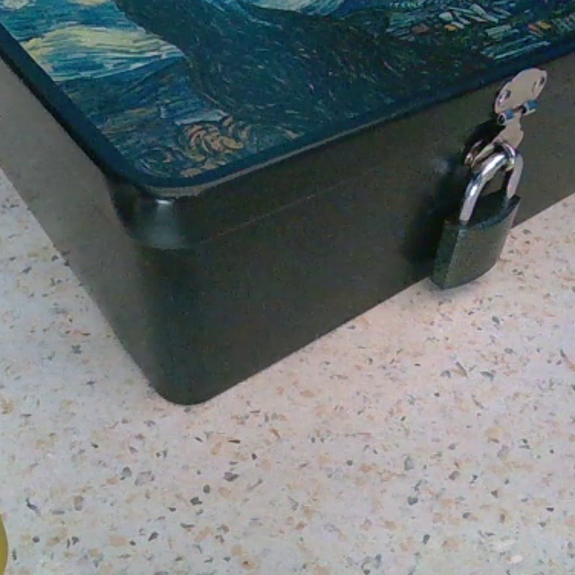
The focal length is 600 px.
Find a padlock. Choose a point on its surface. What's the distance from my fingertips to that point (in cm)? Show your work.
Where the fingertips would meet: at (293, 533), depth ≈ 9.3 cm
Padlock: at (471, 245), depth ≈ 20.6 cm
Forward = object depth - fingertip depth = 20.6 - 9.3 = 11.3 cm
Right of the fingertips ≈ 6.3 cm
Down from the fingertips ≈ -5.8 cm
Total distance = √(forward² + right² + down²) = √(11.3² + 6.3² + (-5.8)²) = 14.2 cm
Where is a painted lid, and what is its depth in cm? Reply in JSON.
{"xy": [202, 63], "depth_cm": 15.8}
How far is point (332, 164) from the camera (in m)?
0.147
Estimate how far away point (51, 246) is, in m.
0.229
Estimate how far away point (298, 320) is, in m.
0.191
